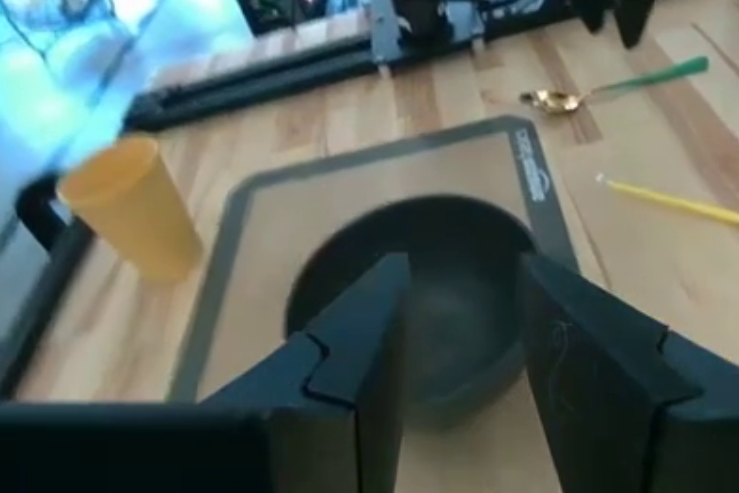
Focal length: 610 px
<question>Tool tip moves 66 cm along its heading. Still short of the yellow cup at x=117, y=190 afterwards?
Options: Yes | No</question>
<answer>No</answer>
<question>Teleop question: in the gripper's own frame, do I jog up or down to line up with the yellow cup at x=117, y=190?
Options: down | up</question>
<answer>down</answer>
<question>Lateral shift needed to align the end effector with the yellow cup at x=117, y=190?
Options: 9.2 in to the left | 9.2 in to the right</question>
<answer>9.2 in to the left</answer>
